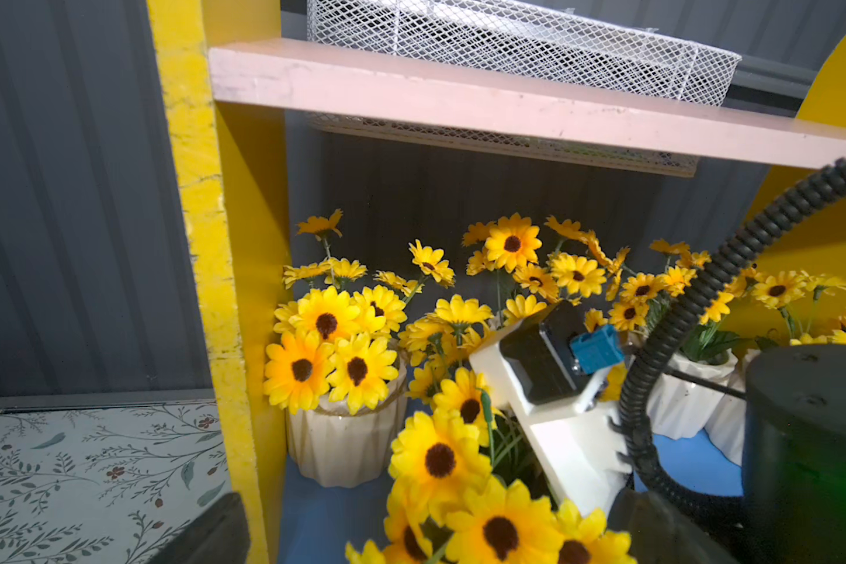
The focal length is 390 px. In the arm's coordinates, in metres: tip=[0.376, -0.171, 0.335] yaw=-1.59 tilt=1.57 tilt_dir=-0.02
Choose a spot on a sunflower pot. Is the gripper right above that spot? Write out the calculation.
Sunflower pot: at (338, 445)
Going straight down, the gripper lands: below the image
Offset right in the image: about -0.047 m
Offset up in the image: about 0.130 m
Image right, in the arm's axes = (cos(yaw), sin(yaw)) = (cos(-1.59), sin(-1.59)) = (-0.019, -1.000)
Image up, in the arm's axes = (-sin(yaw), cos(yaw)) = (1.000, -0.019)
Move = offset right * image right + offset up * image up = -0.047 * (-0.019, -1.000) + 0.130 * (1.000, -0.019) = (0.131, 0.045) m
Goal = tip + move = (0.376, -0.171) + (0.131, 0.045) = (0.507, -0.126) m
Length of the move = sqrt(0.131^2 + 0.045^2) = 0.139 m
Lined up (within 0.02 m)? 0.139 >= 0.02, so no
